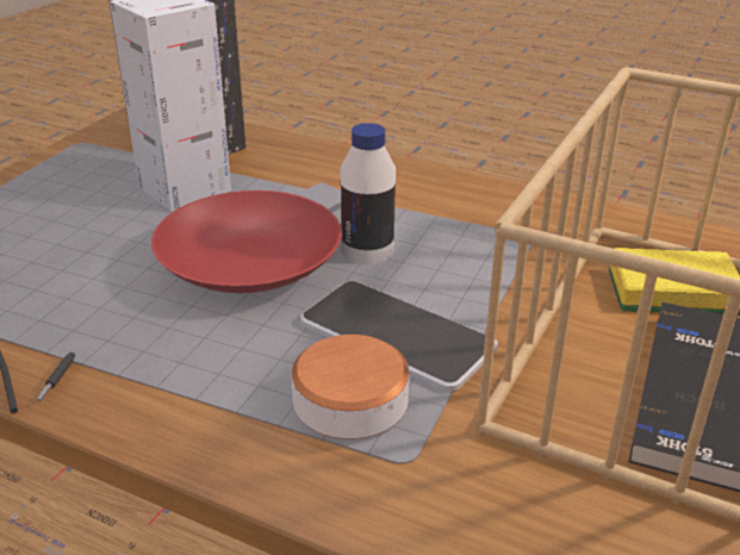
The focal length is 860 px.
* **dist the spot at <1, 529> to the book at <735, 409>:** 1.226 m
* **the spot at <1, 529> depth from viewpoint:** 1.420 m
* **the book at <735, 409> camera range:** 0.614 m
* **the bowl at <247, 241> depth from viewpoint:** 0.831 m
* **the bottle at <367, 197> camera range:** 0.766 m
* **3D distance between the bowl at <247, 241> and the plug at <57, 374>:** 0.238 m
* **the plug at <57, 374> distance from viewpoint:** 0.656 m
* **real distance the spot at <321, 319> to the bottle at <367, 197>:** 0.124 m
